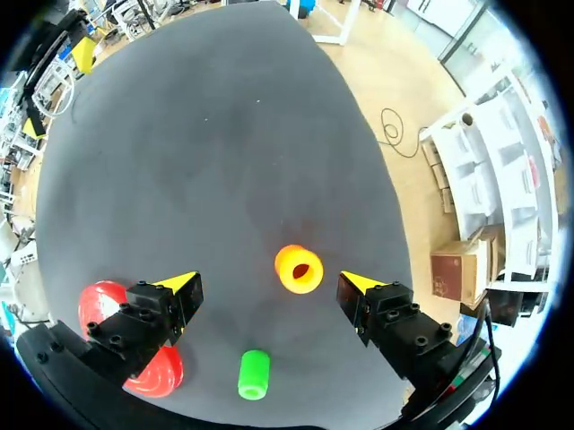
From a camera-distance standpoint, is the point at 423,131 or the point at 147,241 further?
the point at 423,131

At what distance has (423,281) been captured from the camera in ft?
3.042

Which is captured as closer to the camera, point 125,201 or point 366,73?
point 125,201

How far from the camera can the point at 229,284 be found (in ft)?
0.517

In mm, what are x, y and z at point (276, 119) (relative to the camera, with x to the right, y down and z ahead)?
(0, -92, 178)

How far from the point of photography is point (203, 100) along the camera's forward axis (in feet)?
0.597

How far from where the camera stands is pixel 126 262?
0.157 m

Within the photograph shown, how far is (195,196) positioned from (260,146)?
0.078m

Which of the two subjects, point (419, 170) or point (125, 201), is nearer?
point (125, 201)

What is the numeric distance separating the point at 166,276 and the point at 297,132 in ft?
0.636

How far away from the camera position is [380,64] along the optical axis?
44.54 inches

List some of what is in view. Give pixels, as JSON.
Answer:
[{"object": "green cylinder", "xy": [255, 374]}]

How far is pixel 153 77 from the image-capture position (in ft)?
0.623

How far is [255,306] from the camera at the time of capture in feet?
0.508

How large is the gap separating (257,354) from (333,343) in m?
0.075

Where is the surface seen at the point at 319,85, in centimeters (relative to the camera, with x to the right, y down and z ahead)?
(5.1, -14.6, 18.5)

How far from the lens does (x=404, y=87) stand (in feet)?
3.621

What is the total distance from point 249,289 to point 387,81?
1.754m
